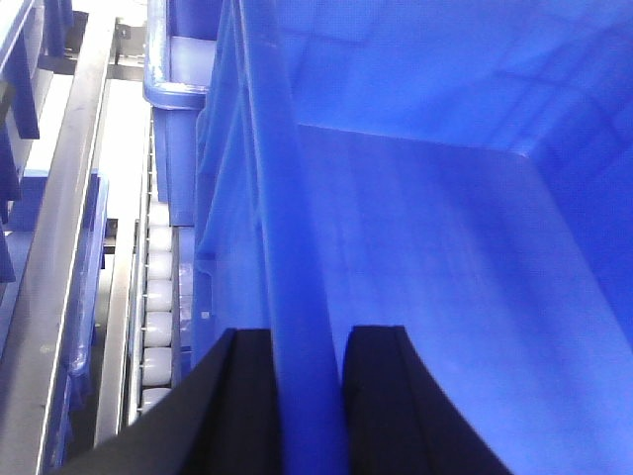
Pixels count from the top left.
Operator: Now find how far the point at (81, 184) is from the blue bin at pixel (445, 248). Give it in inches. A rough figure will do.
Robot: 14 inches
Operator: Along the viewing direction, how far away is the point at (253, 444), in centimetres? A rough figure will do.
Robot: 8 centimetres
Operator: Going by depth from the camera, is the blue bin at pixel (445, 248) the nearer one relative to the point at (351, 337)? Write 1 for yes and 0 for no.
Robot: 0
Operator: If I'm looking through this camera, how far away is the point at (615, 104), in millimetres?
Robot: 349 millimetres
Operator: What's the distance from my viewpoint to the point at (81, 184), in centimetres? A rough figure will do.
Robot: 48 centimetres
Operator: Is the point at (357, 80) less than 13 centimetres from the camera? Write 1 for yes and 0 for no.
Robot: 0
